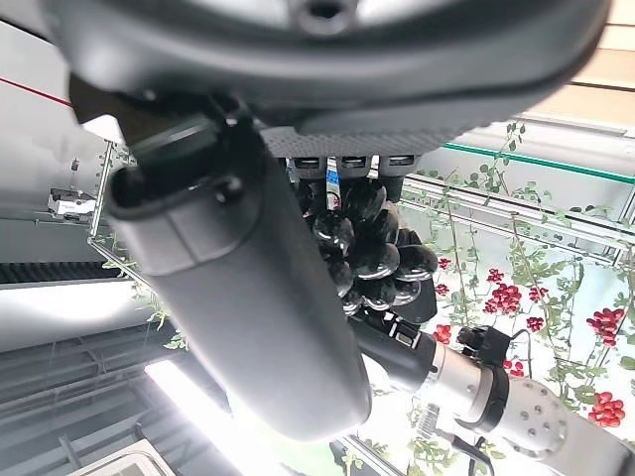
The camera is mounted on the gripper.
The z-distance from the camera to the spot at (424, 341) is 26.5 centimeters.
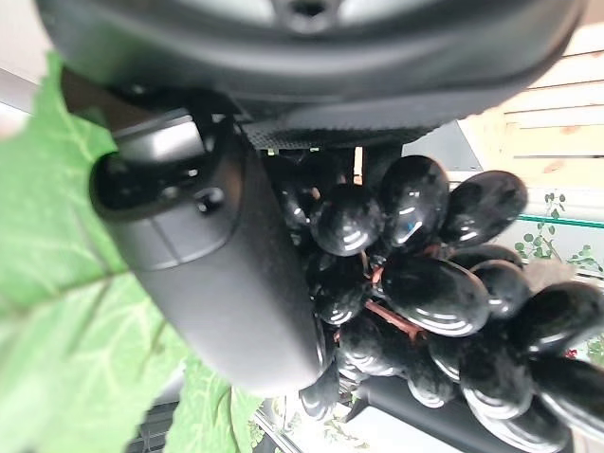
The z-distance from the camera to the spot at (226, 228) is 5.8 centimeters.
